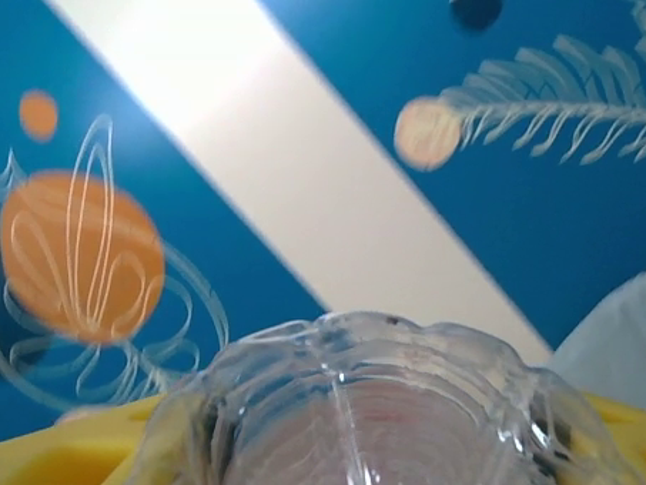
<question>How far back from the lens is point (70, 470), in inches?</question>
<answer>3.0 in.</answer>
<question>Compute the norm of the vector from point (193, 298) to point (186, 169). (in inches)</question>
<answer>4.6 in.</answer>
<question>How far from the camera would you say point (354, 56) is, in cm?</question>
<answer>39.8 cm.</answer>
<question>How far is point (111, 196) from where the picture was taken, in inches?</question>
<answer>18.9 in.</answer>
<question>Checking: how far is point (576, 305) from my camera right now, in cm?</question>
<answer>43.1 cm.</answer>
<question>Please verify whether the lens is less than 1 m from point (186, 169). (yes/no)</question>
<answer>Yes.</answer>
